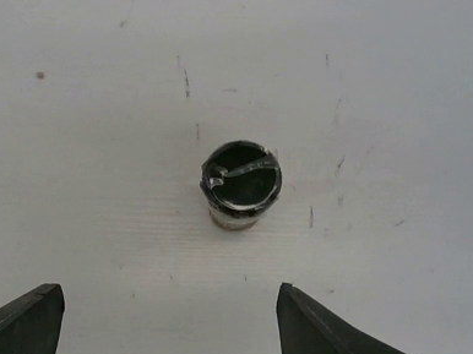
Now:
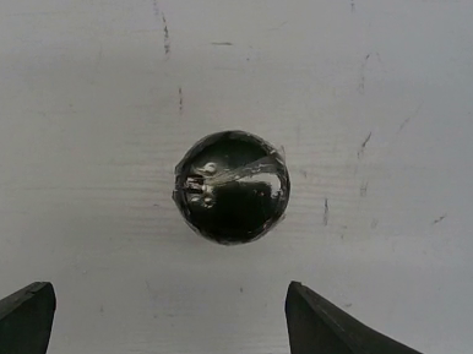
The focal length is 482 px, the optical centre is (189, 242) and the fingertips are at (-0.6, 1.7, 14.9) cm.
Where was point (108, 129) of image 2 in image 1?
[140, 153]
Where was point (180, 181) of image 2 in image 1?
[206, 175]
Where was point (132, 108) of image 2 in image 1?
[160, 137]
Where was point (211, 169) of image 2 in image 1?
[226, 166]
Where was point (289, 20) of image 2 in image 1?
[281, 73]
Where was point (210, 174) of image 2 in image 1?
[225, 170]
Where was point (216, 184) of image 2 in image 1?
[230, 177]
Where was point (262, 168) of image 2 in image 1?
[263, 164]
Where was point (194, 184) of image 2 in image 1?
[215, 177]
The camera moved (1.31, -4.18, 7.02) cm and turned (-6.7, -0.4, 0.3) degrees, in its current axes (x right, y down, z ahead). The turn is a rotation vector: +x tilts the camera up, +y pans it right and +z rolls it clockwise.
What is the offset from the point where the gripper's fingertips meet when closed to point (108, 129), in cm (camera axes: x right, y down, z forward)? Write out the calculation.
Match in image 1: (140, 153)
Lens distortion: small
Without the rotation = (140, 153) rotated by (6.7, 0.4, -0.3) degrees = (141, 93)
Parallax in y = 93 − 129 = -36 px
Pixels from centre = 93 − 242 = -149 px
Depth = (focal length × move down − pixels from centre × move ahead) ÷ parallax = (482 × (-4.18) − (-149) × 7.02) ÷ (-36) = (-2014.76 − (-1045.98)) ÷ (-36) = -968.78 ÷ (-36) = 26.9 cm
Right of the camera = (x − centre x) × depth ÷ focal length = (108 − 189) × 26.9 ÷ 482 = -4.5 cm
Down from the camera = (y − centre y) × depth ÷ focal length = (129 − 242) × 26.9 ÷ 482 = -6.3 cm
From the fingertips = (right, down, depth) − fingertips = (-4.5, -6.3, 26.9) − (-0.6, 1.7, 14.9) = (-3.9, -8.0, 12.0) cm
Would the fingertips close on that exact spot? no
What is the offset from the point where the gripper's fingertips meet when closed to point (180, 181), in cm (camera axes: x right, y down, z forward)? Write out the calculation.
Match in image 1: (206, 175)
Lens distortion: small
Without the rotation = (206, 175) rotated by (6.7, 0.4, -0.3) degrees = (209, 116)
Parallax in y = 116 − 181 = -65 px
Pixels from centre = 116 − 242 = -126 px
Depth = (focal length × move down − pixels from centre × move ahead) ÷ parallax = (482 × (-4.18) − (-126) × 7.02) ÷ (-65) = (-2014.76 − (-884.52)) ÷ (-65) = -1130.24 ÷ (-65) = 17.4 cm
Right of the camera = (x − centre x) × depth ÷ focal length = (180 − 189) × 17.4 ÷ 482 = -0.3 cm
Down from the camera = (y − centre y) × depth ÷ focal length = (181 − 242) × 17.4 ÷ 482 = -2.2 cm
From the fingertips = (right, down, depth) − fingertips = (-0.3, -2.2, 17.4) − (-0.6, 1.7, 14.9) = (0.3, -3.9, 2.5) cm
Would the fingertips close on that exact spot? no
